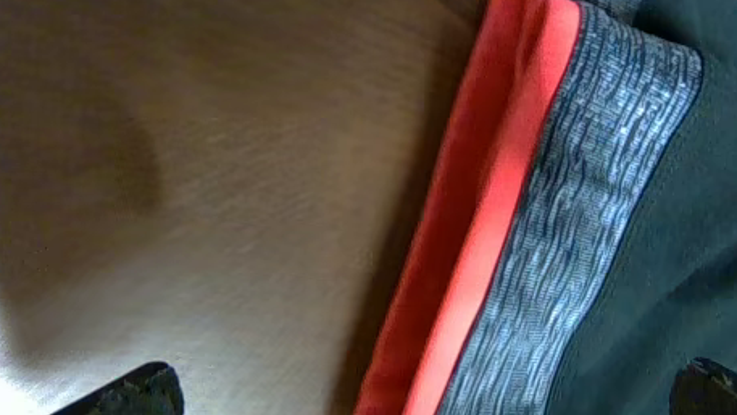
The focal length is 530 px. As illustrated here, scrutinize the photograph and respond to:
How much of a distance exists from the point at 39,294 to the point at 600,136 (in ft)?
0.447

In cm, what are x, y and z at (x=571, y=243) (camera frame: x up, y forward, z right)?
(-0.9, 13.1, 5.3)

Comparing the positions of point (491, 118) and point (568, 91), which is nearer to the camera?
point (568, 91)

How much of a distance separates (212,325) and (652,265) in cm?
16.4

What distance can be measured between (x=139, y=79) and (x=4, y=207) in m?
0.038

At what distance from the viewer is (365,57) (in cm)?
14.3

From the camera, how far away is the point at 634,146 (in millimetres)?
130

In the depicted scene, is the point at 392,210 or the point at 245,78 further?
the point at 392,210

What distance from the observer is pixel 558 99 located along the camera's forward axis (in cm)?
12.4

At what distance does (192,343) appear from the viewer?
0.139 meters

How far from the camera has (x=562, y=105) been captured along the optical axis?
4.89 inches

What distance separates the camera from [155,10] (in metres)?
0.122

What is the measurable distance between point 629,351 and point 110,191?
0.630ft

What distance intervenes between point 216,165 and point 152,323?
42 mm

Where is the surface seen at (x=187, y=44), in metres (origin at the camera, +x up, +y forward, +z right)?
(0.038, 0.126, -0.041)

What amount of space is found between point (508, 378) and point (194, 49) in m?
0.113

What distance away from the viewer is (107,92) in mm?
121

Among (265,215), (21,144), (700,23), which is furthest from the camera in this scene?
(700,23)

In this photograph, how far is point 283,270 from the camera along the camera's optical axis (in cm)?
14.5

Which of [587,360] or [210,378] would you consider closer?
[210,378]

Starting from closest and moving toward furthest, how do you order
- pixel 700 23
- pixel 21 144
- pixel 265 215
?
pixel 21 144 < pixel 265 215 < pixel 700 23

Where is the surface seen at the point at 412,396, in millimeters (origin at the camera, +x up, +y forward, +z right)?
(-46, 129, 11)

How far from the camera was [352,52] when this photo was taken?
0.141 m
